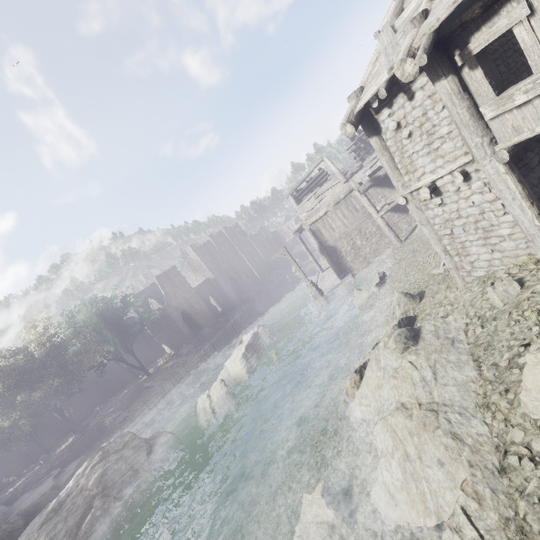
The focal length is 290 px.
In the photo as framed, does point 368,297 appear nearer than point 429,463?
No

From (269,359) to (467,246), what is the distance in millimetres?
15124

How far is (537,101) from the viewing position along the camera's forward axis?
5.63 meters

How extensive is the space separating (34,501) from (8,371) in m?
10.0

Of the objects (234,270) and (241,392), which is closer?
(241,392)

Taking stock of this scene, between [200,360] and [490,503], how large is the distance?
102 ft

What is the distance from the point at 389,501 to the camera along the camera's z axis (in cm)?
609

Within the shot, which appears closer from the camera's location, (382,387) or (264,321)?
(382,387)

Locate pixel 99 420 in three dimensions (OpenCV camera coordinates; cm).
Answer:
(-1721, 1511, 2947)

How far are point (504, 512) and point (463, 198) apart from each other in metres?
6.70

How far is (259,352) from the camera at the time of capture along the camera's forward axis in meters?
22.7

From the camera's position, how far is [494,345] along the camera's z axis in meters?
6.57

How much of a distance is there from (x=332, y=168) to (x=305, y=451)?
21455 mm

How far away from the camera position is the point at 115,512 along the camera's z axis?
13221mm

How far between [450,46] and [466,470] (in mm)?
8282

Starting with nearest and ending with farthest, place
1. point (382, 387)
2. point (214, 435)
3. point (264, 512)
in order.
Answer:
point (382, 387), point (264, 512), point (214, 435)

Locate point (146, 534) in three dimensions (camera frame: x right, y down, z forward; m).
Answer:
(-5.35, 11.37, 12.74)

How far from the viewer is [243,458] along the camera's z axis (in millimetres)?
12755

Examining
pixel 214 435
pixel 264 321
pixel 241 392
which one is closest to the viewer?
pixel 214 435

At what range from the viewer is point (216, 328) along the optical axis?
40.3m

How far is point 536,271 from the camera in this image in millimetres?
7023

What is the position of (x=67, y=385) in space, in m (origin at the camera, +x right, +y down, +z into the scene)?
(-17.90, 10.19, 25.69)

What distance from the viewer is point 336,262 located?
81.7 feet
